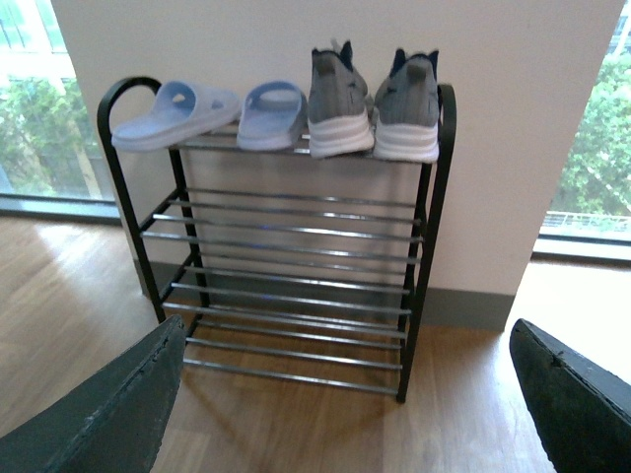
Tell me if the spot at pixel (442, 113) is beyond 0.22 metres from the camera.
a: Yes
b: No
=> a: Yes
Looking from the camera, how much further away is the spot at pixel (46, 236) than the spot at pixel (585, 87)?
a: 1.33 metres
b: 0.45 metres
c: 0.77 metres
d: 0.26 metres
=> c: 0.77 metres
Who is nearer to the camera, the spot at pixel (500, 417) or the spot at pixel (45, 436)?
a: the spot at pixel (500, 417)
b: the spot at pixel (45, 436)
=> b: the spot at pixel (45, 436)
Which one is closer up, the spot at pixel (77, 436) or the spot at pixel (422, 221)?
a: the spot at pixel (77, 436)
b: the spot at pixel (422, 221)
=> a: the spot at pixel (77, 436)
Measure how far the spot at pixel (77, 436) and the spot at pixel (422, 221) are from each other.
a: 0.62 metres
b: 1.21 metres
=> a: 0.62 metres
